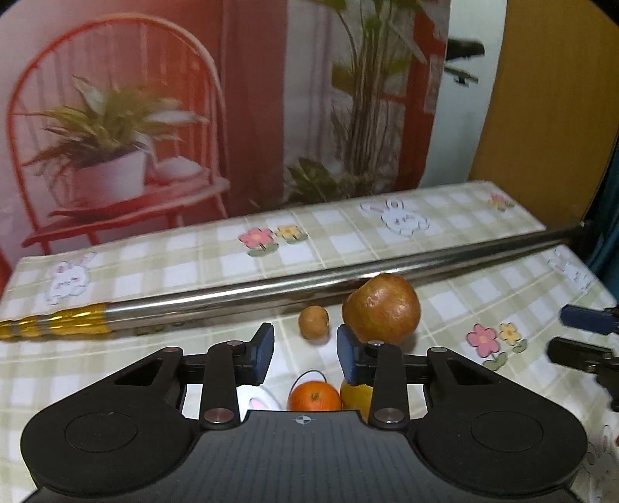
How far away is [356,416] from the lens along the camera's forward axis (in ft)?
0.20

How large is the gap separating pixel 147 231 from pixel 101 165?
159mm

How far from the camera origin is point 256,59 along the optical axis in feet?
1.20

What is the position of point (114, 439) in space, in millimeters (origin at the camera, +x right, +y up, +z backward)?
(-42, -39, -44)

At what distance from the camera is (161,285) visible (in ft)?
0.87

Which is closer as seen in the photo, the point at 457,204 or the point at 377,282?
the point at 377,282

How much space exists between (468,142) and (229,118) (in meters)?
0.90

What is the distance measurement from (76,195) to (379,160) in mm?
606

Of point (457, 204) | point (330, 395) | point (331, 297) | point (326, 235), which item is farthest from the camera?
point (457, 204)

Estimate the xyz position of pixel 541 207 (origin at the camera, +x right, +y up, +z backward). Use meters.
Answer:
(0.475, 0.107, -0.438)

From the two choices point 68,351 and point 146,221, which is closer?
point 68,351

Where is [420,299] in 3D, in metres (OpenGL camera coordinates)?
(0.112, -0.038, -0.270)

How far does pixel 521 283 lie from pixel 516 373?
13.7 centimetres

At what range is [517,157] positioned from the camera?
1.423ft

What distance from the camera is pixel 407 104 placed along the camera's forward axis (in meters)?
0.52

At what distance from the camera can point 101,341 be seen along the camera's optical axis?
0.21 metres

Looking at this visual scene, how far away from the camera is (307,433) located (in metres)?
0.06

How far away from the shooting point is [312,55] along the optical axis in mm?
393

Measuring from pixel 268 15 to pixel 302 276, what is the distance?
0.40 meters

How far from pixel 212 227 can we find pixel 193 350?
0.17 meters

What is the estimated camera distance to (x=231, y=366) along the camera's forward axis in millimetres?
82

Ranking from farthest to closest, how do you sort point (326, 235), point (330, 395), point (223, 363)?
point (326, 235)
point (330, 395)
point (223, 363)

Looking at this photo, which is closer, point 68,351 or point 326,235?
point 68,351
